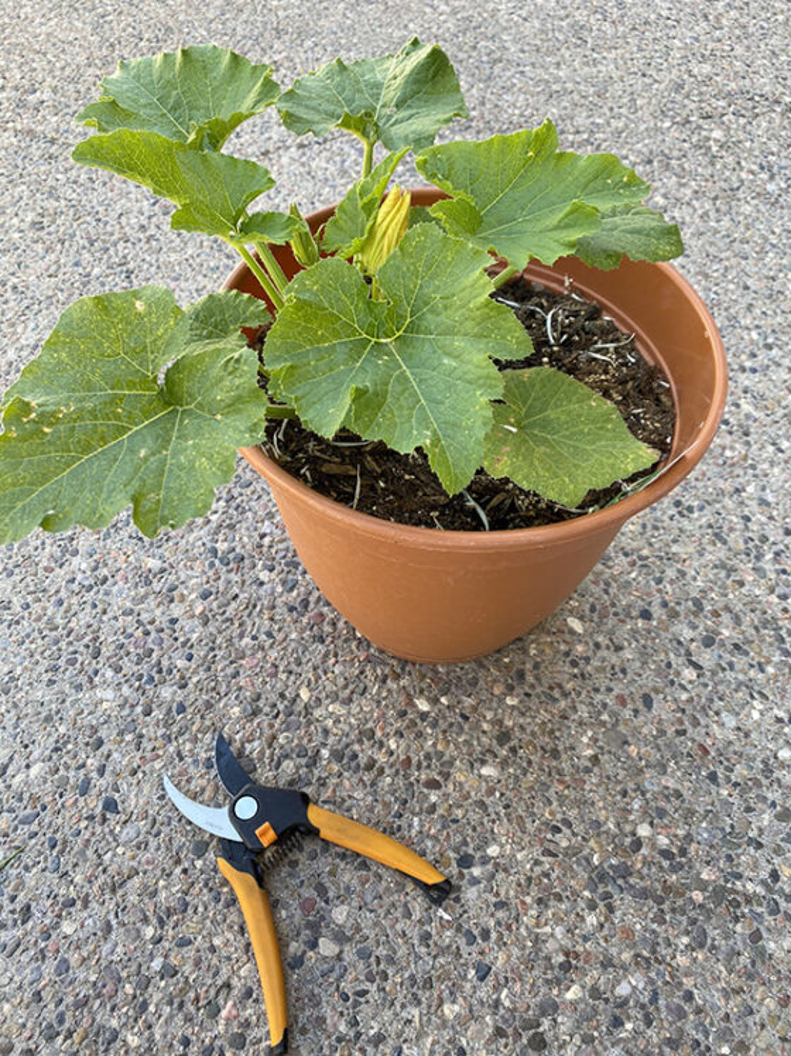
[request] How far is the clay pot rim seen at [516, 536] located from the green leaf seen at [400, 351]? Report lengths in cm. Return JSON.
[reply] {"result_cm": 15.1}
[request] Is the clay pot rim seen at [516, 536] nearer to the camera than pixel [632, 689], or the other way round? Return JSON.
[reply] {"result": "clay pot rim seen at [516, 536]"}
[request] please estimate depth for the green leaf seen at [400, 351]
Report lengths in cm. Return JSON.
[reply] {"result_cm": 87.8}
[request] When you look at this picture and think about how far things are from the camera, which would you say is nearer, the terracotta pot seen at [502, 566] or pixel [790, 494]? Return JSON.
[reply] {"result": "terracotta pot seen at [502, 566]"}
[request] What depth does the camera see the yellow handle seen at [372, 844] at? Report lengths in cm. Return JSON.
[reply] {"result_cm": 104.9}
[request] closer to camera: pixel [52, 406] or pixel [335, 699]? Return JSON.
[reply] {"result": "pixel [52, 406]"}
